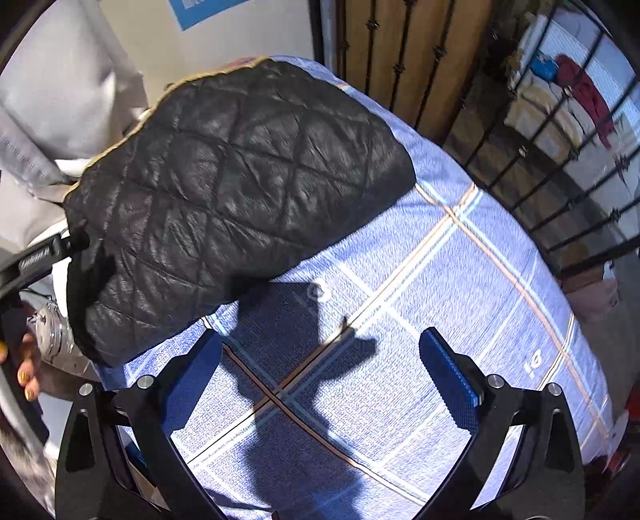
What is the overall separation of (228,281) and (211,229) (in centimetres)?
6.1

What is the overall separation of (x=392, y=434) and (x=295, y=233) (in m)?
0.27

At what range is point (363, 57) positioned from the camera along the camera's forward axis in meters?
0.64

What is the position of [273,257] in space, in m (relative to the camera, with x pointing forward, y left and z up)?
(0.269, 0.048, 0.003)

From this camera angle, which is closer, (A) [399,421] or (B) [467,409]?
(B) [467,409]

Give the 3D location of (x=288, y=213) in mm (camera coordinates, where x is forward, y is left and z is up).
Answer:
(251, 29, 48)

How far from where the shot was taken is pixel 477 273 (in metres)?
0.30

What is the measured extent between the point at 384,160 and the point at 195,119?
0.23m

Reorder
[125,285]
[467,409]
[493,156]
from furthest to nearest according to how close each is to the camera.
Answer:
[493,156], [125,285], [467,409]

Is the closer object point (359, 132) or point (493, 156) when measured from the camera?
point (359, 132)

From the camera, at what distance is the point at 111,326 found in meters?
0.21

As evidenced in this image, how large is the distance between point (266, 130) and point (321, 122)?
0.06 meters

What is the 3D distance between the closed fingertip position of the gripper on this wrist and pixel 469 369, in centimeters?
7.9

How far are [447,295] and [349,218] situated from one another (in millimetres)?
163

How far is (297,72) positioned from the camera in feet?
0.87

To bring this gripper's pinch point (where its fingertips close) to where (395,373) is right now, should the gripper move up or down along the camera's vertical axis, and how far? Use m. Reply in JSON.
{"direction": "down", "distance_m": 0.101}

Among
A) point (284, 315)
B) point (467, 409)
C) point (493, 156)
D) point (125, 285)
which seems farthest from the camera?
point (493, 156)

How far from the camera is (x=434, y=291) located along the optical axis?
0.960ft

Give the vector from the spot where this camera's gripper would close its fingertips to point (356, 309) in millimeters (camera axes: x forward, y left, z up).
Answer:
(161, -46, -22)

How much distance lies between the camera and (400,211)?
322 millimetres

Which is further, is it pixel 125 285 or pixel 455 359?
pixel 125 285

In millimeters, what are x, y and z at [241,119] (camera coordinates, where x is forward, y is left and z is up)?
(233, 84, 157)

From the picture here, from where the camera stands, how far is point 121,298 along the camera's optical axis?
213 millimetres

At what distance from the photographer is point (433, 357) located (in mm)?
97

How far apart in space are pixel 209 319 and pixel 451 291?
32.2cm

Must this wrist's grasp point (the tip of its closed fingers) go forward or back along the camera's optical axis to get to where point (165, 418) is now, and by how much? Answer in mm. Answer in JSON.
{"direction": "back", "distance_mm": 74}

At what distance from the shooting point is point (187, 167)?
0.23m
